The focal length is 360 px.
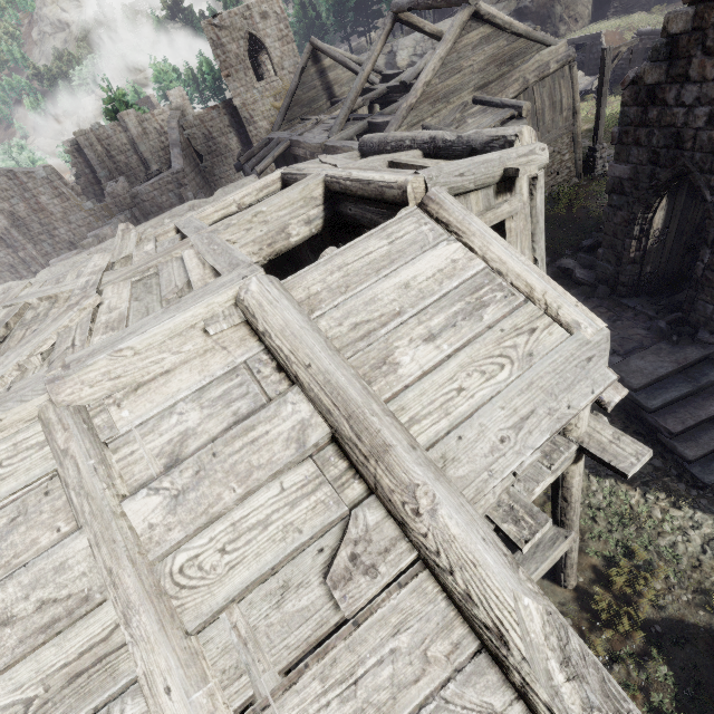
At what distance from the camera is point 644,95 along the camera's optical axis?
8.19 m

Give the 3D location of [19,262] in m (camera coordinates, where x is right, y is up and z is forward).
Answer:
(-27.92, 7.80, 29.53)

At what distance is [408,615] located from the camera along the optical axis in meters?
2.60

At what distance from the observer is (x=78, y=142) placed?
3181 centimetres

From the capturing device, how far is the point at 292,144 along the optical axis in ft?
62.4

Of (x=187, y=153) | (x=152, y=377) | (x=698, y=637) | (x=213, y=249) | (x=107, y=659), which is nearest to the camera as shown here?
(x=107, y=659)

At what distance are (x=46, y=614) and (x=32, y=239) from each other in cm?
3683

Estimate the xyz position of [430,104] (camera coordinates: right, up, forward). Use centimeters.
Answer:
(256, 885, 1250)

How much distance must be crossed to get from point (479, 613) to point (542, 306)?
9.45 feet

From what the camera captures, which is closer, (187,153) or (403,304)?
(403,304)

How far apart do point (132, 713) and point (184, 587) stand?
0.78 meters

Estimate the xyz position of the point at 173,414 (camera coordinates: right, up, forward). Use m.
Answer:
(-1.70, -0.53, 3.31)

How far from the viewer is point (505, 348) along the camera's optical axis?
3.56 meters

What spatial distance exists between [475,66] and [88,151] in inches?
1403

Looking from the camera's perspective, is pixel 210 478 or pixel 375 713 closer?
pixel 375 713

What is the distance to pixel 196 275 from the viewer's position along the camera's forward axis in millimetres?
4516

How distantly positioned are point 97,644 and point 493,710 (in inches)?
110

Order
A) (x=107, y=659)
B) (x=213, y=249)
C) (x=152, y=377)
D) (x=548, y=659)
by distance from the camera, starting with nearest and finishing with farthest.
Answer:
(x=548, y=659) → (x=107, y=659) → (x=152, y=377) → (x=213, y=249)

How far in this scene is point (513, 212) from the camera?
215 inches

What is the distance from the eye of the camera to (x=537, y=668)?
224cm

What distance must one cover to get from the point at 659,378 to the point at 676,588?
465 cm

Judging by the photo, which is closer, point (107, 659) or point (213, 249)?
point (107, 659)

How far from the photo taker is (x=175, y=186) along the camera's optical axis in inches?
1081
